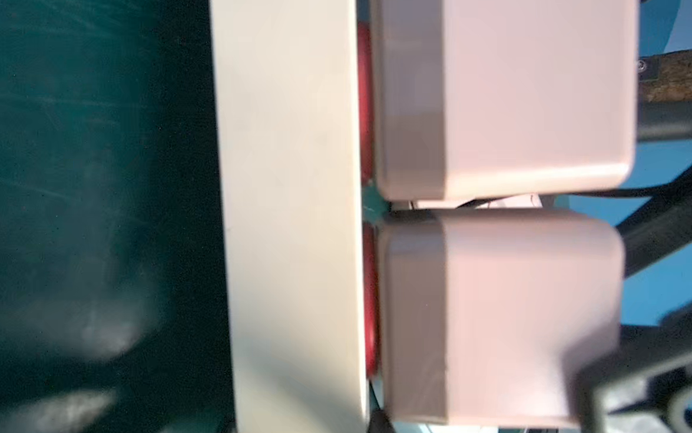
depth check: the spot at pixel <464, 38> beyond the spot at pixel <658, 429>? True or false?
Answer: False
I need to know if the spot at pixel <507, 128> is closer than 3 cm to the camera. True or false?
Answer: False
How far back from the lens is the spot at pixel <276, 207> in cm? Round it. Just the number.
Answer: 7
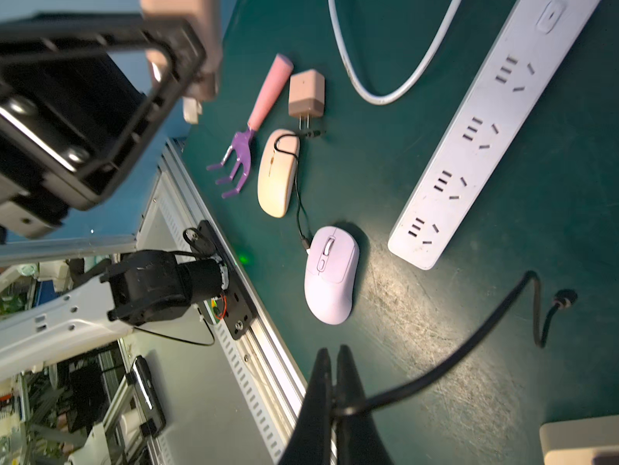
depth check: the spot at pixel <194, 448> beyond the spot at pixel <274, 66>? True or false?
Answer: True
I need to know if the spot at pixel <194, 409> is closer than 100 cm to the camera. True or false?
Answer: True
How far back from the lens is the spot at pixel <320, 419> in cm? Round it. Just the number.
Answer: 7
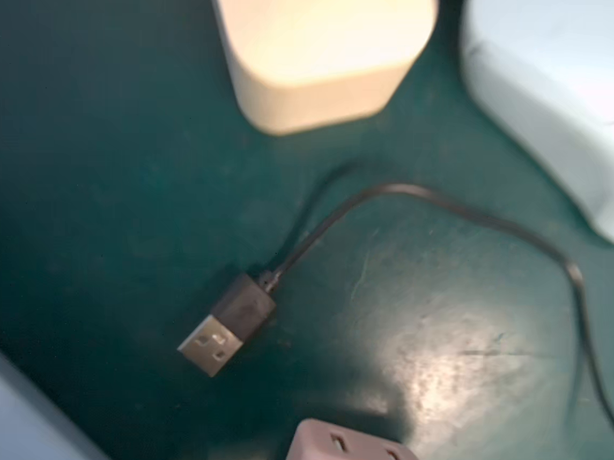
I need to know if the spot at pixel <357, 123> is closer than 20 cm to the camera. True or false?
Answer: True
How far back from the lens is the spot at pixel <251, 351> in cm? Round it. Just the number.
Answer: 10
